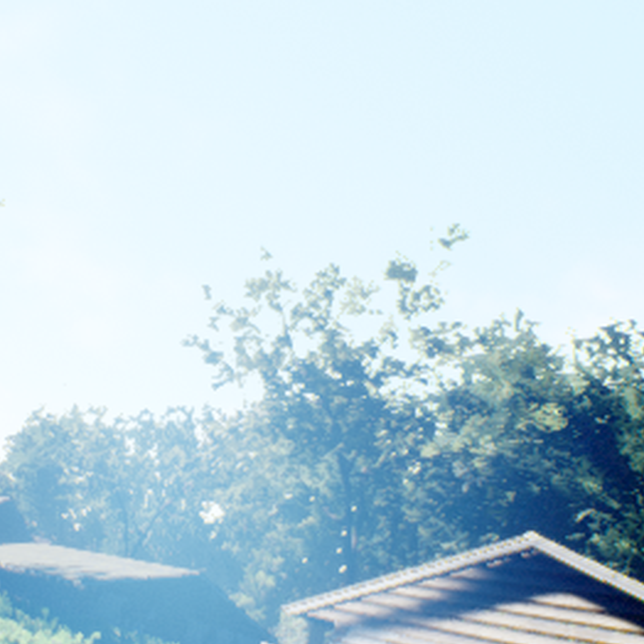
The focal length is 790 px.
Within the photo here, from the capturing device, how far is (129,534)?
226 ft

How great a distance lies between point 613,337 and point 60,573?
58.5 m

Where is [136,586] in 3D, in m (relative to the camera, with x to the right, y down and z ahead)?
(-8.88, 12.73, 35.62)

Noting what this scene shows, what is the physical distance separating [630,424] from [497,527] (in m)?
13.8

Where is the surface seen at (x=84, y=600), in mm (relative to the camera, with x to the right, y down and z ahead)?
(-11084, 13163, 34387)

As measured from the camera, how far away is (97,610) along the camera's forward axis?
1340 inches

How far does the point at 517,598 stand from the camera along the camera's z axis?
15689 mm

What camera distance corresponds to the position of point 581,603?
14819 millimetres

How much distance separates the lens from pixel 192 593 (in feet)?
124

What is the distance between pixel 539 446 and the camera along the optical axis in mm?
74931

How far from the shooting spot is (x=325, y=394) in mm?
41803

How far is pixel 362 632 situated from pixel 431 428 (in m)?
24.6

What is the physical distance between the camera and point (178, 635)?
36.7 metres

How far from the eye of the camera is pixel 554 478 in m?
67.0

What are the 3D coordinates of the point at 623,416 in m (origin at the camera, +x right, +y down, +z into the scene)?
(23.77, 8.35, 70.93)
